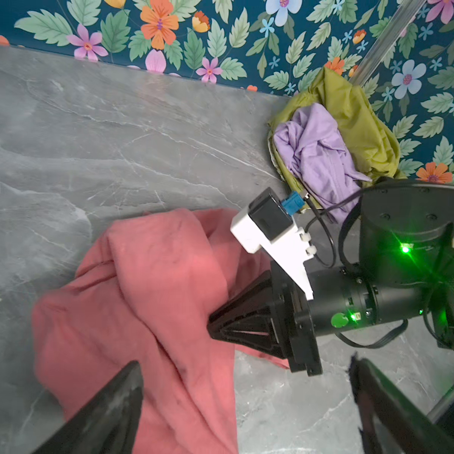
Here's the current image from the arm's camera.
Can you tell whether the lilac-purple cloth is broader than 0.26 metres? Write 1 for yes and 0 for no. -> 0
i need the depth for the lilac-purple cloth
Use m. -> approximately 0.497 metres
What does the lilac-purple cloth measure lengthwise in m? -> approximately 0.193 metres
